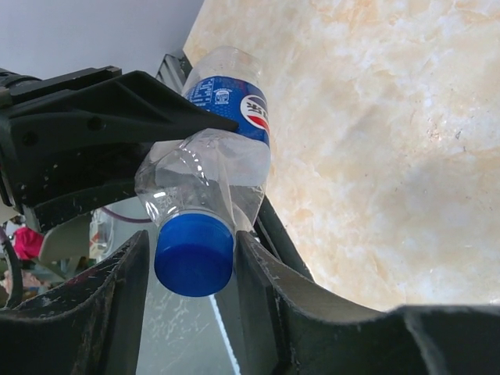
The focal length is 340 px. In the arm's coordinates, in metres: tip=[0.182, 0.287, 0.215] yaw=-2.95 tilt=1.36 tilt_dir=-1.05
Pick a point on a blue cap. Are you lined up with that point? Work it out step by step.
Blue cap: at (195, 238)
Spot straight below the gripper: (420, 261)
Offset right in the image: about 0.021 m, ignoring height (the point only appears left of the landing spot because of the viewpoint)
Offset up in the image: about -0.005 m, ignoring height (the point only appears above the landing spot because of the viewpoint)
Image right, in the arm's axes = (cos(yaw), sin(yaw)) = (cos(-2.95), sin(-2.95)) = (-0.982, -0.190)
Image up, in the arm's axes = (-sin(yaw), cos(yaw)) = (0.190, -0.982)
Move = offset right * image right + offset up * image up = 0.021 * (-0.982, -0.190) + (-0.005) * (0.190, -0.982) = (-0.022, 0.001) m
Goal = tip + move = (0.182, 0.287) + (-0.022, 0.001) = (0.160, 0.288) m
Length of the move = sqrt((-0.022)^2 + 0.001^2) = 0.022 m
Lined up (within 0.02 m)? 0.022 >= 0.02, so no
